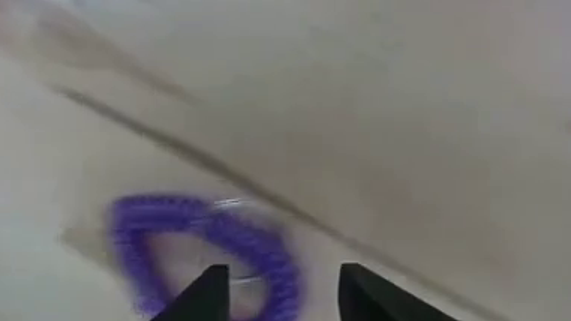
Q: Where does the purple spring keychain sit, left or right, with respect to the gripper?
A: Left.
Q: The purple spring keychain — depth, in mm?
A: About 131 mm.
